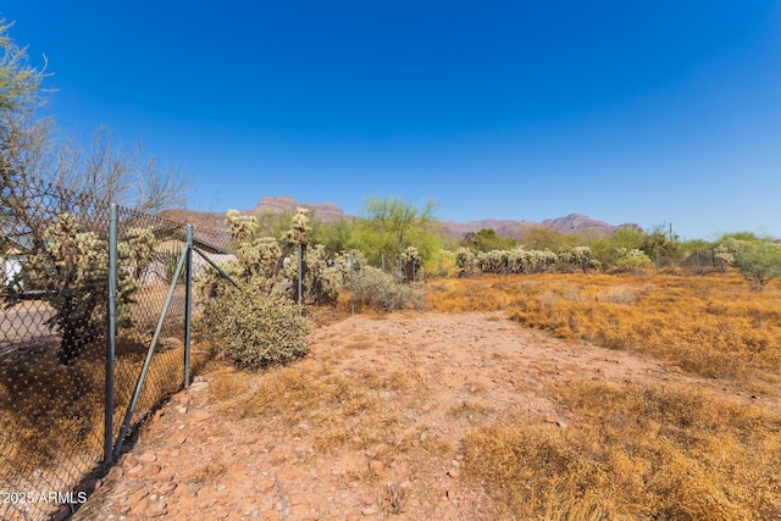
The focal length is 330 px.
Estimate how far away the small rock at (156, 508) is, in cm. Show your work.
Opposite edges: (145, 510), (167, 510)
Real size ≈ 15.4 cm
Size in pixels = 167 − 145 = 22 px
Depth = focal length × real size / size in pixels = 330 × 15.4 / 22 = 231.0 cm
